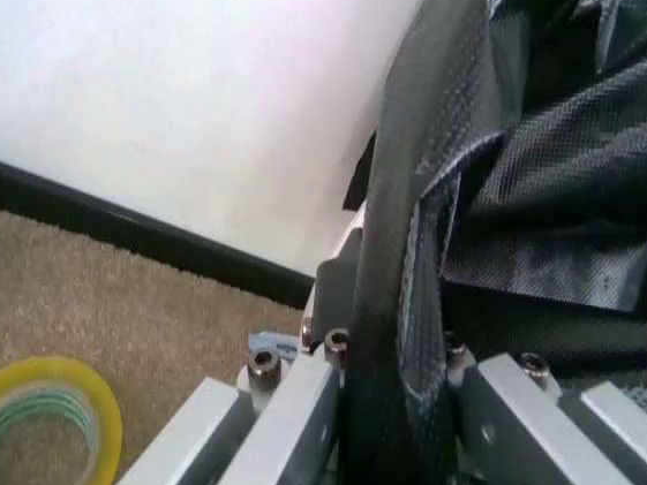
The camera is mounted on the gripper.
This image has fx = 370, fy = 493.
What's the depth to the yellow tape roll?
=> About 335 mm
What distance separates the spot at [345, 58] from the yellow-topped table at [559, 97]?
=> I can't find the yellow-topped table in this picture.
